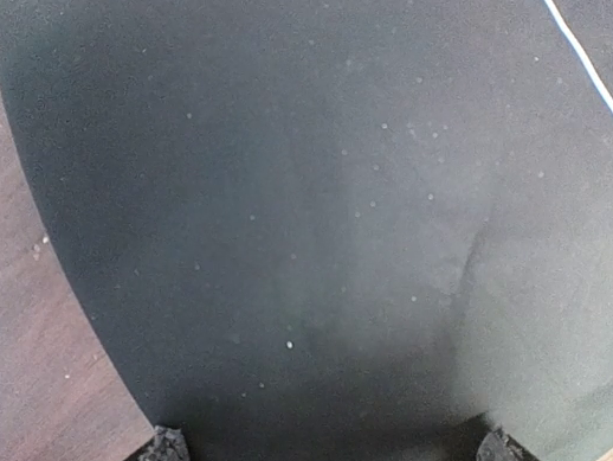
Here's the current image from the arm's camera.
**What is the distance between the camera and the spot at 410,435 in inches? Leave out the unit.**
3.4

**How far does the spot at 225,439 lie from the point of view of this shot in inches? Leave out the unit.**
3.5

**What distance is the spot at 607,38 from the camera at in inches? Leave out the unit.**
3.3

**Measure the straight-line distance from the spot at 304,410 to the spot at 156,354. I need it in inches. Leave out the unit.**
1.5

